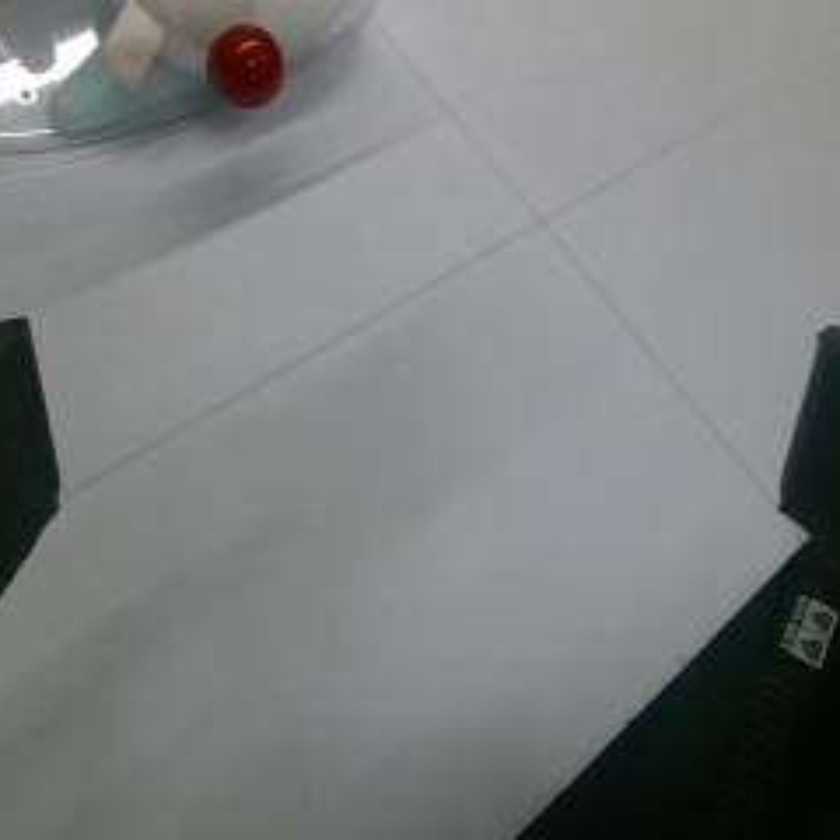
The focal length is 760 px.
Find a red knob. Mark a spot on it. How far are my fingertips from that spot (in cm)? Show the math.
Where the fingertips would meet: pixel (401, 387), depth ≈ 10.8 cm
Red knob: pixel (246, 61), depth ≈ 16.0 cm
Ahead = object depth - fingertip depth = 16.0 - 10.8 = 5.2 cm
Right of the fingertips ≈ -3.0 cm
Down from the fingertips ≈ -7.1 cm
Distance = √(ahead² + right² + down²) = √(5.2² + (-3.0)² + (-7.1)²) = 9.3 cm
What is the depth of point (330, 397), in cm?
17.4
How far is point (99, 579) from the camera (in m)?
0.148
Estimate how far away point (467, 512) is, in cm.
17.2
